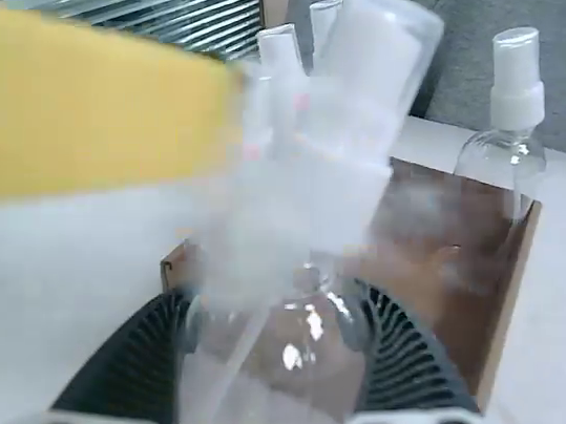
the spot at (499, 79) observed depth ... 22 centimetres
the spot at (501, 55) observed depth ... 21 centimetres
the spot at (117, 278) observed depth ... 29 centimetres
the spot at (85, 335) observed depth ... 26 centimetres
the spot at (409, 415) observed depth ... 8 centimetres
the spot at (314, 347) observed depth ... 10 centimetres
